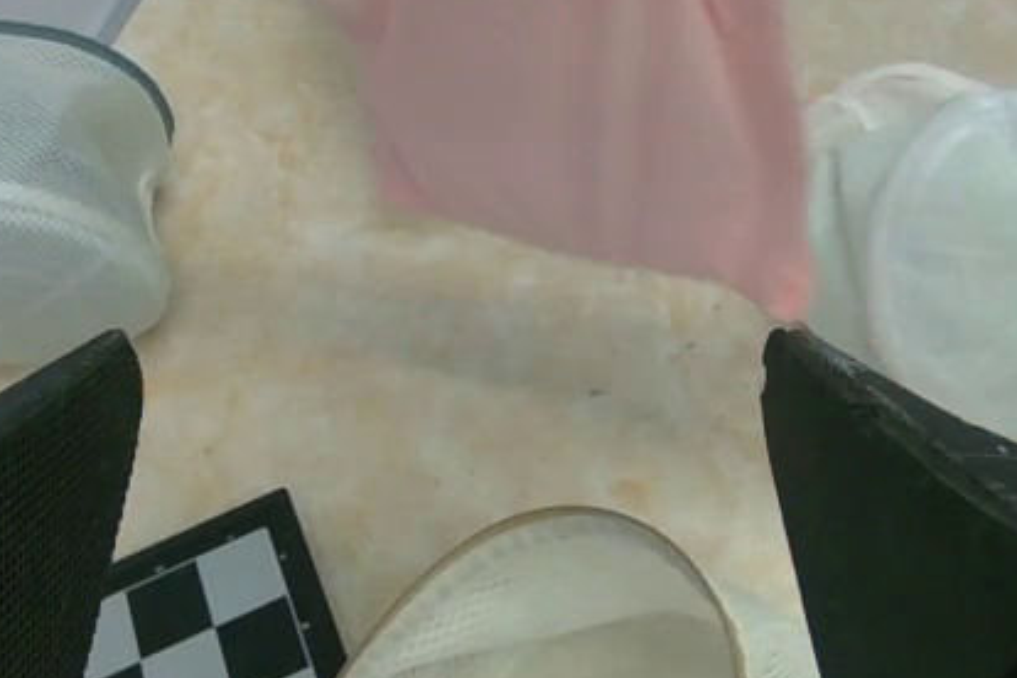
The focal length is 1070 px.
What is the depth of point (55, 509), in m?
0.115
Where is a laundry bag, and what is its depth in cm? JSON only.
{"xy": [3, 264], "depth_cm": 51.2}
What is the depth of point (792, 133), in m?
0.317
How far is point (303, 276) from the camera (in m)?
0.625
